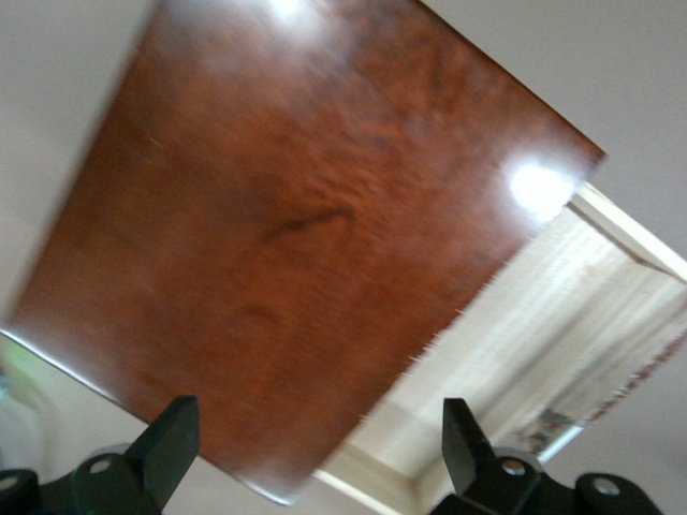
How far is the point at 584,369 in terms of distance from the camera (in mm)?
335

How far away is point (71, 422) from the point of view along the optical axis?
23.66 inches

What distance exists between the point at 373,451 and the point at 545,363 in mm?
186

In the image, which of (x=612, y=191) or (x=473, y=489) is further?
(x=612, y=191)

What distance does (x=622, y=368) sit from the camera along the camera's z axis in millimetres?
309

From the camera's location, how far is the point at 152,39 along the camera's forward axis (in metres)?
0.237

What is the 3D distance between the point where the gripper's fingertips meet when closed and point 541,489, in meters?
0.087

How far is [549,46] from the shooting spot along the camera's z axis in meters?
0.407

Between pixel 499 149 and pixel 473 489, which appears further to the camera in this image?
pixel 499 149

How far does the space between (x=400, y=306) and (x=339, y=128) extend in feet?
0.386

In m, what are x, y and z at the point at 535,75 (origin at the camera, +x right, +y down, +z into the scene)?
(0.189, -0.188, 0.415)

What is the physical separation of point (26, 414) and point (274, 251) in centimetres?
58.8

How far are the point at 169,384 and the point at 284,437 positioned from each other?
94 millimetres

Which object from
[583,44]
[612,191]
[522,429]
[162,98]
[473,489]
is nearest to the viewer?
[473,489]

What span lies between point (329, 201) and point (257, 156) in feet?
0.167

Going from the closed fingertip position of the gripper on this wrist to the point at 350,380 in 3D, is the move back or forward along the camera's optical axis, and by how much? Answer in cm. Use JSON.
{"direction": "forward", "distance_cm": 12.7}

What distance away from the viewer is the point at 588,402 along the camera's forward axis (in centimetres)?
31.8

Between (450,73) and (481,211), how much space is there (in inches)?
3.17

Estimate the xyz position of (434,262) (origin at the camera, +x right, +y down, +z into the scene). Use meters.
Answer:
(0.055, 0.000, 0.261)

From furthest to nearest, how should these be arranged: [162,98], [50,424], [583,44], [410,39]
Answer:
[50,424]
[583,44]
[162,98]
[410,39]

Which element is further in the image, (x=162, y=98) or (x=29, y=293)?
(x=29, y=293)

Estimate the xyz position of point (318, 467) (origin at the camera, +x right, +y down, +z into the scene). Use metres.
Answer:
(-0.022, 0.157, 0.317)

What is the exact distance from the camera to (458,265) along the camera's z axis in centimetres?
26.0

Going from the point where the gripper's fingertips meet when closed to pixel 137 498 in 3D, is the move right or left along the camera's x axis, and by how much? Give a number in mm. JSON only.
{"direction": "left", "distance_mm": 33}

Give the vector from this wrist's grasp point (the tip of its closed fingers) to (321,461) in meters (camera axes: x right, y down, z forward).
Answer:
(-0.009, 0.090, 0.151)

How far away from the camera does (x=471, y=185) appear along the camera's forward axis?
245 millimetres

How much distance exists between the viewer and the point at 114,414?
589 millimetres
